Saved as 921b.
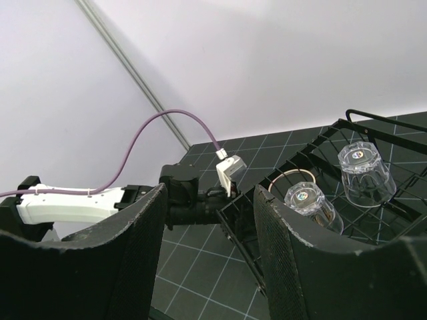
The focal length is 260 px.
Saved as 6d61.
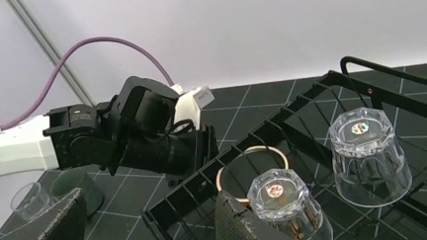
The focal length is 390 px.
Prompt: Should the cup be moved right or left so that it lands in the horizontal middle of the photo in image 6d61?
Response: Left.

